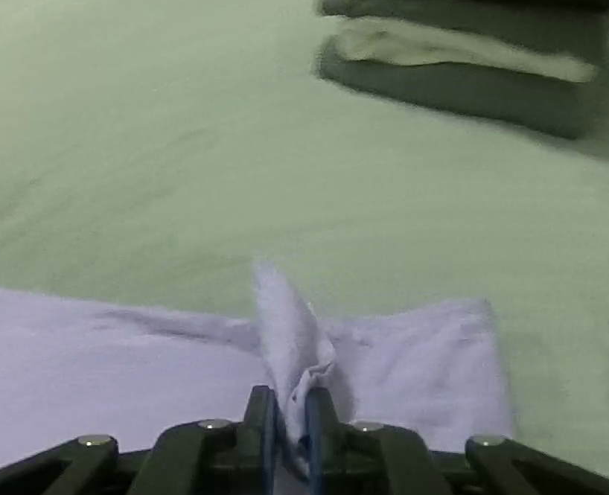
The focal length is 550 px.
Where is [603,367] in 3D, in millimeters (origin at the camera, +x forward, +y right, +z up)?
(205, 125, -49)

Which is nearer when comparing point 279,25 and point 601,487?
point 601,487

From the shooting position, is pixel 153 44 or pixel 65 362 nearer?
pixel 65 362

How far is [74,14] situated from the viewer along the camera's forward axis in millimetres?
654

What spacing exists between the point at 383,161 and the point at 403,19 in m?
0.103

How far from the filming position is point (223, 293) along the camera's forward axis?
0.256 m

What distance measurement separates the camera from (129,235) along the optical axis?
29.4cm

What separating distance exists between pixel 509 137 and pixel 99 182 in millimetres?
266

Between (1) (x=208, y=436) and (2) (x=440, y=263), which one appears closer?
(1) (x=208, y=436)

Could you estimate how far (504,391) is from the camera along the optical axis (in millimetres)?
192

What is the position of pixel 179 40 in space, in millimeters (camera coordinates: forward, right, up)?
(517, -123, 207)

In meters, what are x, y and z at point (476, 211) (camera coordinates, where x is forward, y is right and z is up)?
(0.289, 0.092, 0.020)

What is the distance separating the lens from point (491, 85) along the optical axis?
349mm

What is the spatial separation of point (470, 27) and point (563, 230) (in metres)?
0.144

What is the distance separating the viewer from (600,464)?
0.171m

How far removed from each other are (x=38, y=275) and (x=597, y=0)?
34.5 cm

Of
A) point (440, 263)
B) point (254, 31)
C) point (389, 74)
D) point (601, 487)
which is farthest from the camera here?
point (254, 31)

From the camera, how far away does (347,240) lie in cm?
27.7

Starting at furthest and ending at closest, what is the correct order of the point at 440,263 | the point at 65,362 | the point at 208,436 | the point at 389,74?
the point at 389,74 > the point at 440,263 > the point at 65,362 > the point at 208,436

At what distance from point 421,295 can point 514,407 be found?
69mm

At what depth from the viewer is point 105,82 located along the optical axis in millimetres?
457

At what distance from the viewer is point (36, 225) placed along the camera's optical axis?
30.8 centimetres

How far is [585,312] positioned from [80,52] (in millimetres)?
531
